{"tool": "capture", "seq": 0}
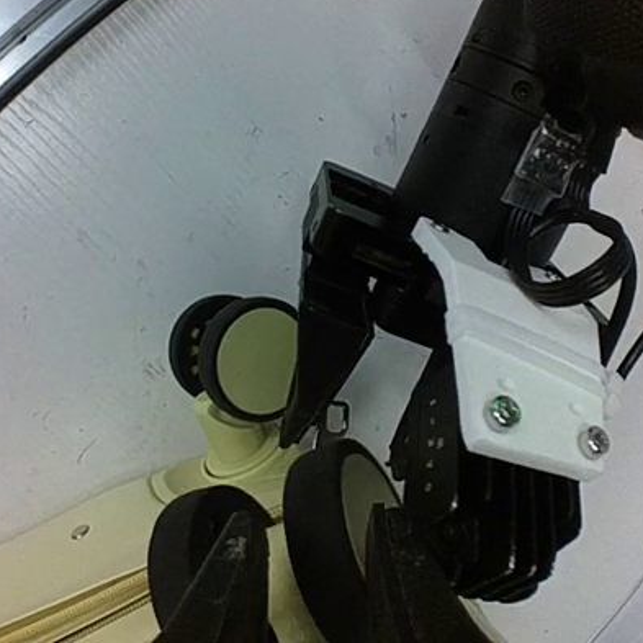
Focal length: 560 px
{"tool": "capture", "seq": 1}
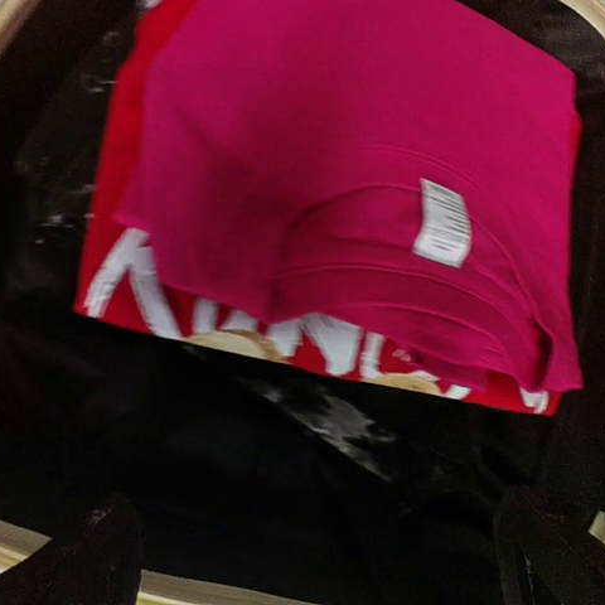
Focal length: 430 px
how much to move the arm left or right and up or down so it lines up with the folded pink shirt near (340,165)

1.0 cm to the right, 6.1 cm up

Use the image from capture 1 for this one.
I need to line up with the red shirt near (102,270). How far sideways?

8.8 cm to the left

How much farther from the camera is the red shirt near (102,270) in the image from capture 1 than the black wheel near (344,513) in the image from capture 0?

6.1 cm

